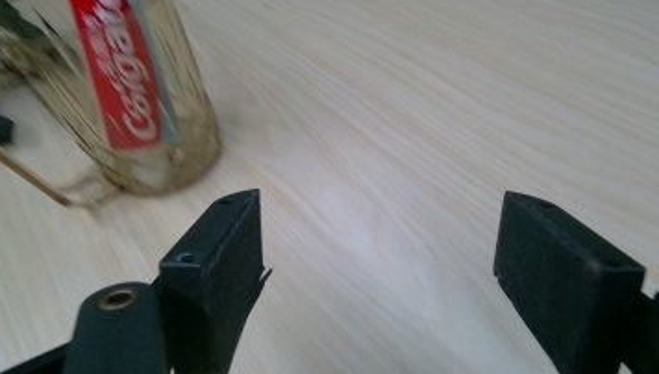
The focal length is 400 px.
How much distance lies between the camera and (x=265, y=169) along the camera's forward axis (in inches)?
9.54

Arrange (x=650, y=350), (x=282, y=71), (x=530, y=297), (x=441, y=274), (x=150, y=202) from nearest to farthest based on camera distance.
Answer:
1. (x=650, y=350)
2. (x=530, y=297)
3. (x=441, y=274)
4. (x=150, y=202)
5. (x=282, y=71)

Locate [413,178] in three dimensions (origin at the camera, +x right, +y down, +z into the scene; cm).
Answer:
(4.8, -0.5, 22.7)

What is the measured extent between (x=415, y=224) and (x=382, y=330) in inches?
2.29

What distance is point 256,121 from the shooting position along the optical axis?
272 millimetres

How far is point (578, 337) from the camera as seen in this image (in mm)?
70

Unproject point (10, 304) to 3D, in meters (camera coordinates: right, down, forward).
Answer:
(-0.156, 0.058, 0.200)

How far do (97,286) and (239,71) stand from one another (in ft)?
0.600

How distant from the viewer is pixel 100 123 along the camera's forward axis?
19.7 centimetres

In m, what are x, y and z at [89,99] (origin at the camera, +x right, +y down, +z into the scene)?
(-0.110, -0.041, 0.187)

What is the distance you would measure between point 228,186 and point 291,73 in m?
0.113

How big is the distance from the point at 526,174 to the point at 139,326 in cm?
21.5

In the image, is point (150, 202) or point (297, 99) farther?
point (297, 99)

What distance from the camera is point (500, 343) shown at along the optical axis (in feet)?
0.545

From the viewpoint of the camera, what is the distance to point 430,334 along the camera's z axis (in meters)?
0.171

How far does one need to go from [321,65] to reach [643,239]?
0.752 feet

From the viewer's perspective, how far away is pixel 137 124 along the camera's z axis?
203mm

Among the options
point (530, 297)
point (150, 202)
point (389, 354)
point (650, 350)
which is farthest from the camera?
point (150, 202)

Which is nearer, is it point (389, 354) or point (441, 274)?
point (389, 354)

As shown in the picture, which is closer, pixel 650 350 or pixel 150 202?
pixel 650 350

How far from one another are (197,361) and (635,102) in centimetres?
29.8

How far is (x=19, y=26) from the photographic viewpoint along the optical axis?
192 mm

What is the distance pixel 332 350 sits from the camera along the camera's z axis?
6.73 inches
